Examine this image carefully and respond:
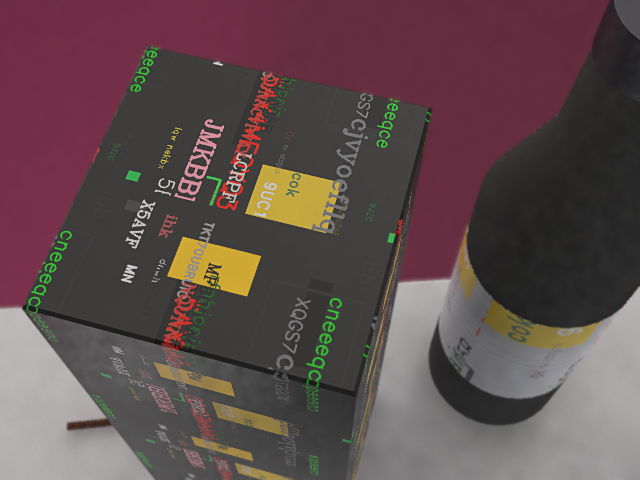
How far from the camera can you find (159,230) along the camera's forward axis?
0.593ft

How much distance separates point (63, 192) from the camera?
1410 millimetres

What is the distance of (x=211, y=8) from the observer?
1.603 m

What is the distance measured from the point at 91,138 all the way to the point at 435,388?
1.191 m

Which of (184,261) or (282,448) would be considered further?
(282,448)

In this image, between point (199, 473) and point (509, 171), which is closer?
point (509, 171)

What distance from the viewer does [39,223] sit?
1382 mm

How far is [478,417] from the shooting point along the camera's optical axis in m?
0.373

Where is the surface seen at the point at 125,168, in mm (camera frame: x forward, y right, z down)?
(188, -43, -16)

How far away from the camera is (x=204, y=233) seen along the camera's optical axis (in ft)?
0.592

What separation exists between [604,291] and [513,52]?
137.5 cm

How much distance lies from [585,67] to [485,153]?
126.1 cm

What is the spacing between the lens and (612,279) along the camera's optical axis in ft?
0.824

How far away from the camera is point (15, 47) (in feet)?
5.111

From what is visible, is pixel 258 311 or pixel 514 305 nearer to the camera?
pixel 258 311

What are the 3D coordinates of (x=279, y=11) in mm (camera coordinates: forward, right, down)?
(1600, -77, -433)

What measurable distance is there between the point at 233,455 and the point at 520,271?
0.102 m
